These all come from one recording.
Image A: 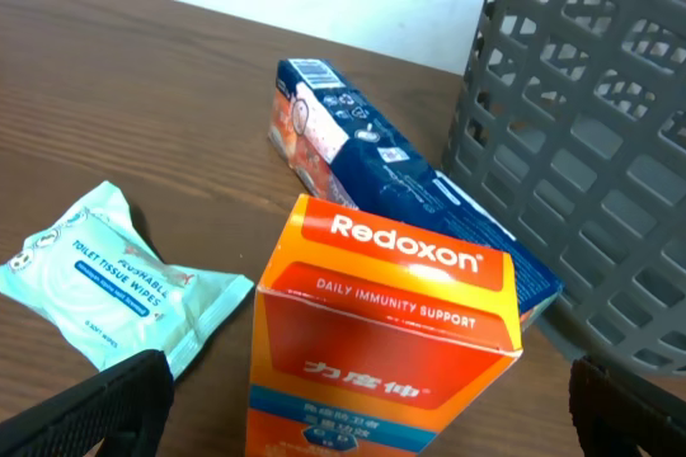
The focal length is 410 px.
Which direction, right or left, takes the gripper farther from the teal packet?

Right.

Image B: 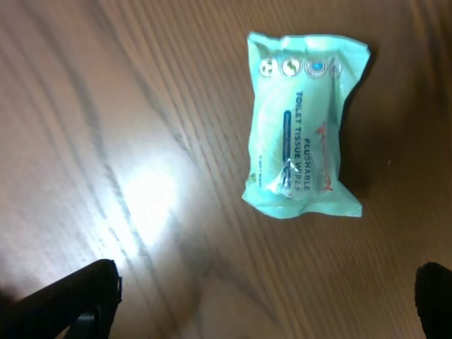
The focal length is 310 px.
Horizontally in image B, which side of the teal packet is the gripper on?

Left.

